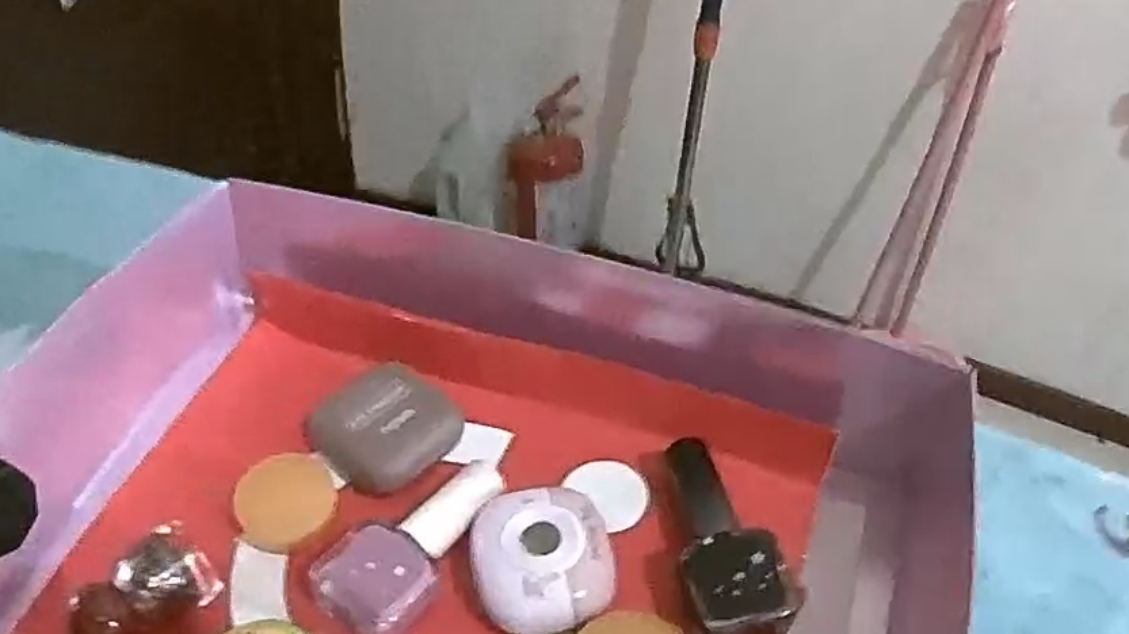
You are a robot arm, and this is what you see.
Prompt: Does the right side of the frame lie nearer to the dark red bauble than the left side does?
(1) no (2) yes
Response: (1)

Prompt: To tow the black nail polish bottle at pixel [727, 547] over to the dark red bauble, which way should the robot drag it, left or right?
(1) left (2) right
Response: (1)

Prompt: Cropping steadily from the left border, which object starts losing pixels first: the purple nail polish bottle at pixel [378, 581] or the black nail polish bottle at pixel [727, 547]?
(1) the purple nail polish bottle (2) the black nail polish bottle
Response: (1)

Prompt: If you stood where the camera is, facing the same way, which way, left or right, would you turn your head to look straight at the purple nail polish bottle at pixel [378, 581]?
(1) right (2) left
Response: (2)

